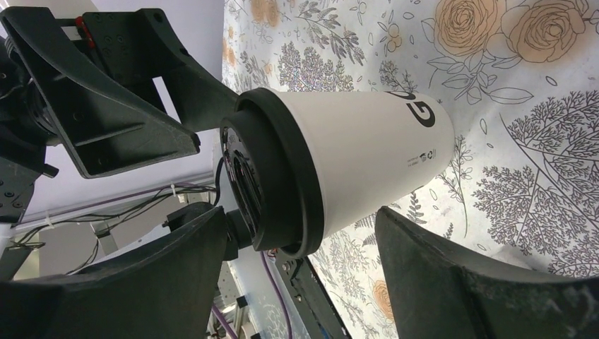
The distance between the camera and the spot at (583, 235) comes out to 0.142 meters.
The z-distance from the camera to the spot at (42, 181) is 0.617 meters.
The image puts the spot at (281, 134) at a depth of 0.126 meters.
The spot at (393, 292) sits 0.118 meters from the camera.
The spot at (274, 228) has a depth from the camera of 0.133 meters.
